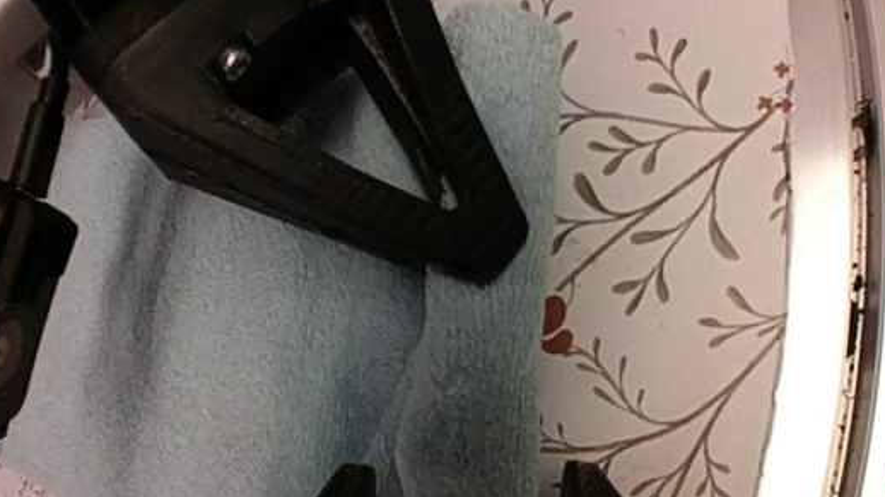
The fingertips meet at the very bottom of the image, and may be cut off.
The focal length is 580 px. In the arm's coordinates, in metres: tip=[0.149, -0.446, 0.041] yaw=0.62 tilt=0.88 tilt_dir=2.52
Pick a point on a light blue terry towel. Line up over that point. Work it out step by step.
Light blue terry towel: pixel (234, 356)
Spot straight below the gripper: (489, 482)
Gap right in the picture ≈ -0.079 m
Gap up in the picture ≈ 0.027 m
Picture right, in the arm's axes = (cos(yaw), sin(yaw)) = (cos(0.62), sin(0.62)) = (0.814, 0.581)
Picture up, in the arm's axes = (-sin(yaw), cos(yaw)) = (-0.581, 0.814)
Move = gap right * picture right + gap up * picture up = -0.079 * (0.814, 0.581) + 0.027 * (-0.581, 0.814) = (-0.080, -0.024) m
New position = tip + move = (0.149, -0.446) + (-0.080, -0.024) = (0.069, -0.470) m
Length of the move = sqrt((-0.080)^2 + (-0.024)^2) = 0.084 m
Lined up already (within 0.02 m)? 0.084 >= 0.02, so no
